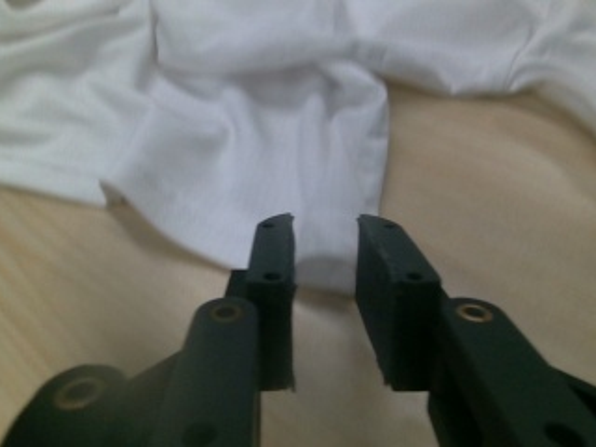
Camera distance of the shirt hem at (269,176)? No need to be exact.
168 millimeters
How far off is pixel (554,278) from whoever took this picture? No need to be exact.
134 millimeters
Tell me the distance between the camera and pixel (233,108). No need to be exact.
185 millimeters
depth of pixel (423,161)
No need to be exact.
164 millimeters
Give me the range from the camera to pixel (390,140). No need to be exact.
169 millimeters
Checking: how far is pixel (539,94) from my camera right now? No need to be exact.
180 millimeters
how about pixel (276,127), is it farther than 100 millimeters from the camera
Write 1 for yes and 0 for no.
1
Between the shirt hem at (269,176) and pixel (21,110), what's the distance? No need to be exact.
138 millimeters
